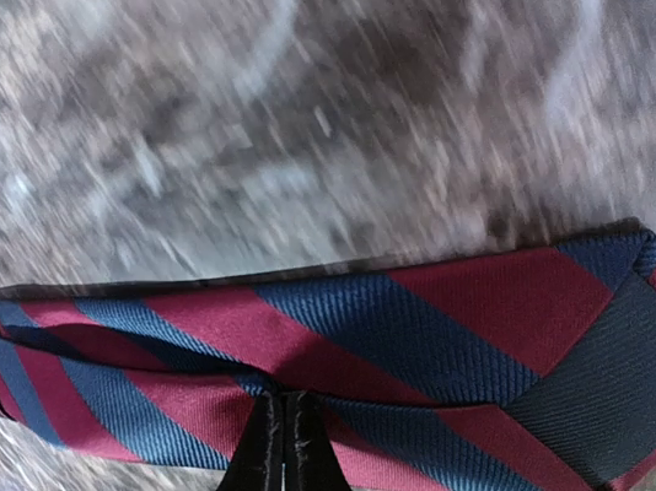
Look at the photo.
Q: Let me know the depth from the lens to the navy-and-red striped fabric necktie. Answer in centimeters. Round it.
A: roughly 7 centimeters
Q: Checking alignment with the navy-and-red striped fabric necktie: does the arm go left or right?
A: right
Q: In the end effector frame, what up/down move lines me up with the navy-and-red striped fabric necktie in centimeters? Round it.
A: up: 3 centimeters
